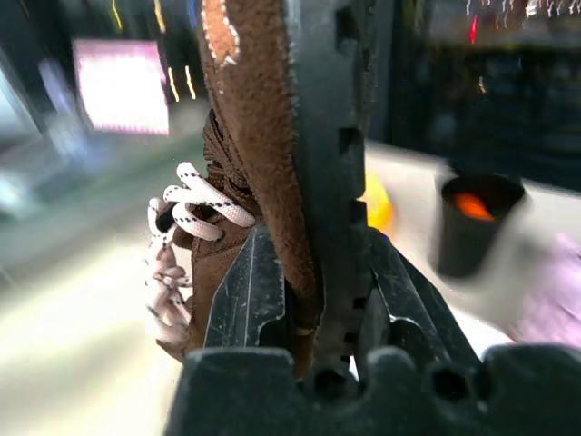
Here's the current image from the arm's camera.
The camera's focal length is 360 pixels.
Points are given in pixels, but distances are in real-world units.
Query: Let me check the distance from pixel (279, 164) to pixel (500, 135).
Result: 96.2 centimeters
Query: pixel (347, 63) further from lens than pixel (500, 135)
Return a boolean.
Result: false
Query: How far is pixel (425, 331) from me, looking through this camera?
Result: 6.1 centimeters
Query: Of pixel (344, 166) and pixel (522, 320), which lies nearer to the camera?
Result: pixel (344, 166)
Query: How far off is pixel (344, 166) from pixel (197, 368)?
Result: 4.4 centimeters
